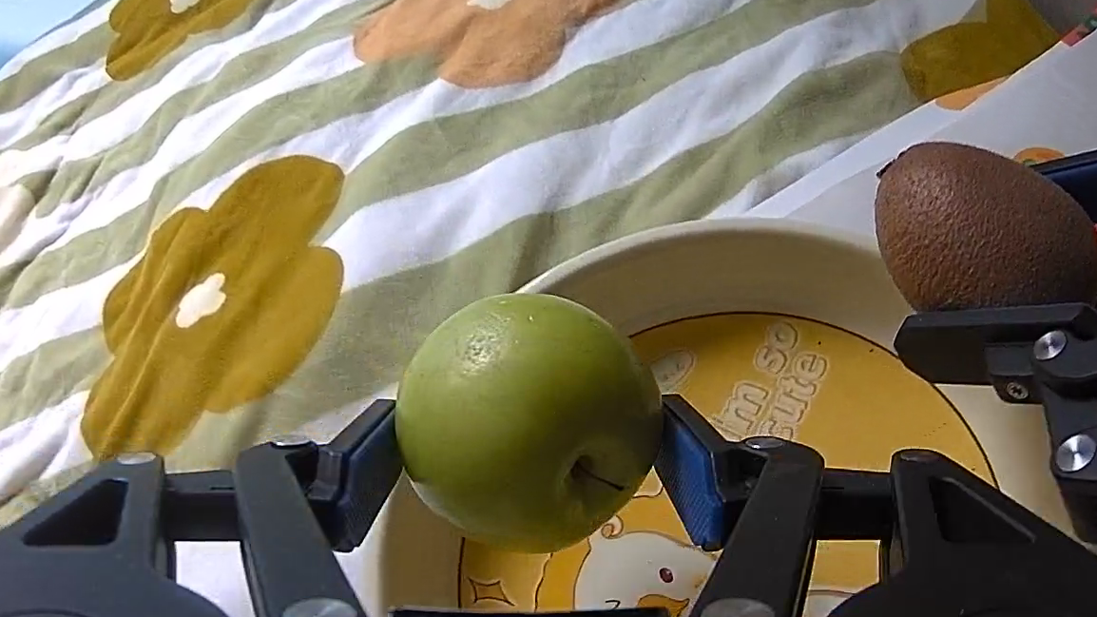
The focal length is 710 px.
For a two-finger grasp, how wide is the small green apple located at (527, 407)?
About 5.0 centimetres across.
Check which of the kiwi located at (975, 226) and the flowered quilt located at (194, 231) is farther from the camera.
Probably the flowered quilt.
